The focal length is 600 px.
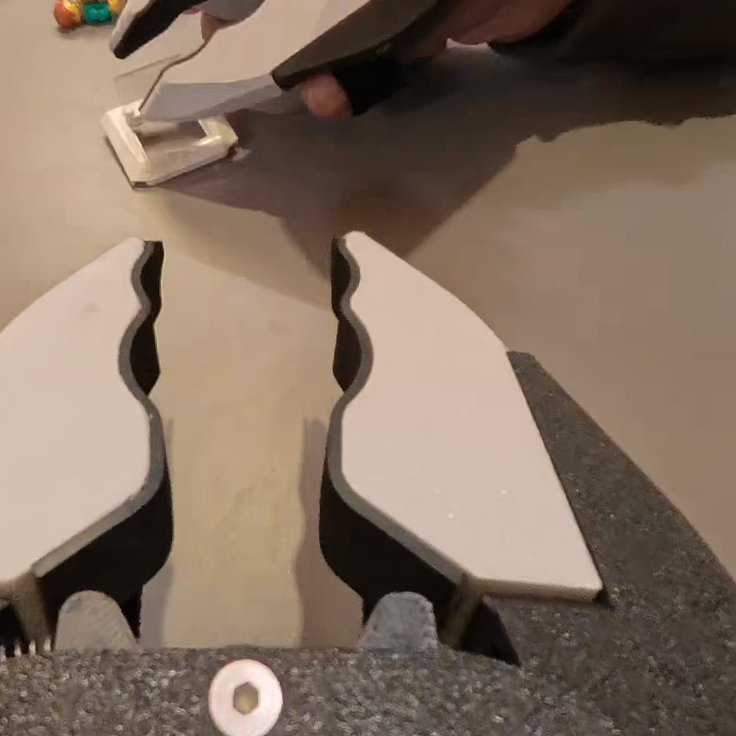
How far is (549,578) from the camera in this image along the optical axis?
0.071 meters

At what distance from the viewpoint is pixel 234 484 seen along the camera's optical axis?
18.1 centimetres

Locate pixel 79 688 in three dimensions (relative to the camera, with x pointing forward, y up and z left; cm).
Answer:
(5.0, -2.6, 2.5)

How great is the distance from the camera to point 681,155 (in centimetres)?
28.5

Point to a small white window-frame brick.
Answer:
[176,145]

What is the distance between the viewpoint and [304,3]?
0.182 meters

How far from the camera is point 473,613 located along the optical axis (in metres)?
0.070

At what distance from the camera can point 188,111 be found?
0.658 ft

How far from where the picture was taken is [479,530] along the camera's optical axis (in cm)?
7.4

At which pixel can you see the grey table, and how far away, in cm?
(583, 348), 22.7 cm

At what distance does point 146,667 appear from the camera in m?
0.053
